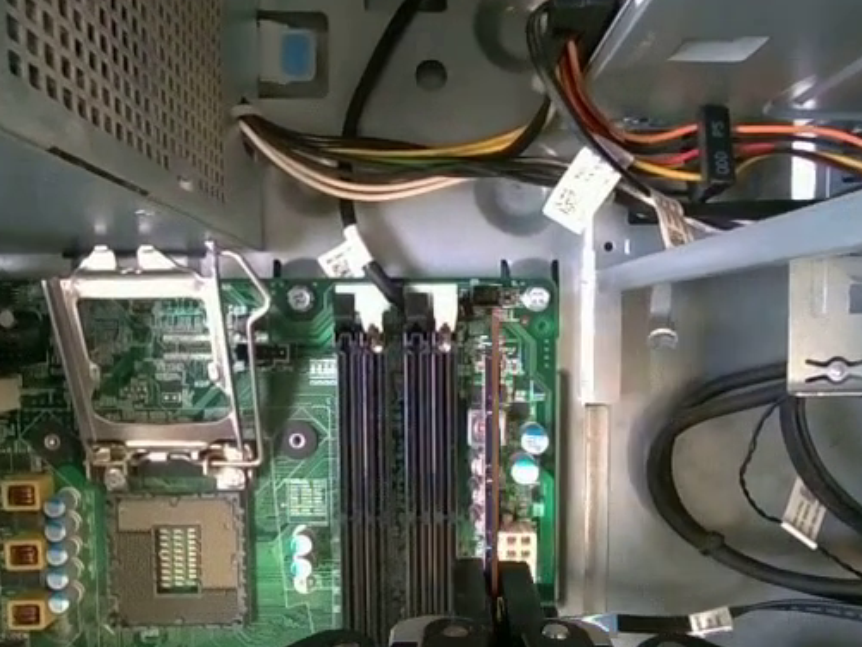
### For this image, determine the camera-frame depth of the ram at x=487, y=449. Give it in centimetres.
approx. 20.5 centimetres

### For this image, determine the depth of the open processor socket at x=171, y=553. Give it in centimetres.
approx. 21.1 centimetres

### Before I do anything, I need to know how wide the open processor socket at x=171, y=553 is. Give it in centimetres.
approx. 4.0 centimetres

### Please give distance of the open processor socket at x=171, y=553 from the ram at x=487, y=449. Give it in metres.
approx. 0.104 metres

